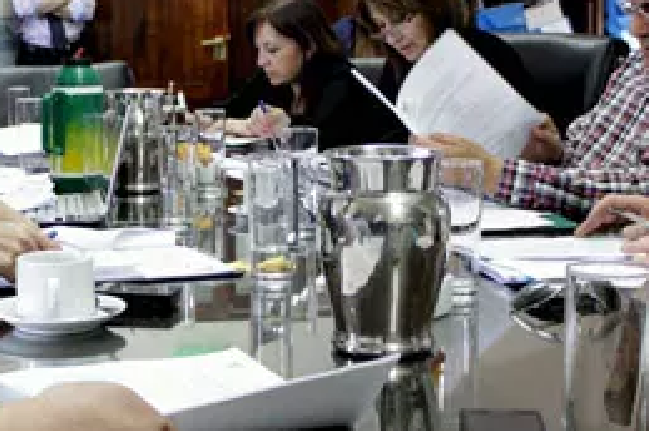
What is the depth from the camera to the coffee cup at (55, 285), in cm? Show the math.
Opposite edges: (15, 285), (94, 285)
Physical size across the line of sight ≈ 8.1 cm
Size in pixels = 94 − 15 = 79 px
Focal length ≈ 1380 px
Distance = focal length × physical size / size in pixels = 1380 × 8.1 / 79 = 141.5 cm
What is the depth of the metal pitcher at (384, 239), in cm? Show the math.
Opposite edges: (384, 145), (384, 356)
Physical size across the line of sight ≈ 20.0 cm
Size in pixels = 356 − 145 = 211 px
Distance = focal length × physical size / size in pixels = 1380 × 20.0 / 211 = 130.8 cm
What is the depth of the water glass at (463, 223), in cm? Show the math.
Opposite edges: (457, 156), (468, 309)
Physical size across the line of sight ≈ 18.4 cm
Size in pixels = √((468 − 457)² + (309 − 156)²) = 153 px
Distance = focal length × physical size / size in pixels = 1380 × 18.4 / 153 = 166.0 cm
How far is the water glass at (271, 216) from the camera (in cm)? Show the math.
Opposite edges: (266, 154), (270, 274)
Physical size across the line of sight ≈ 15.3 cm
Size in pixels = √((270 − 266)² + (274 − 154)²) = 120 px
Distance = focal length × physical size / size in pixels = 1380 × 15.3 / 120 = 175.9 cm
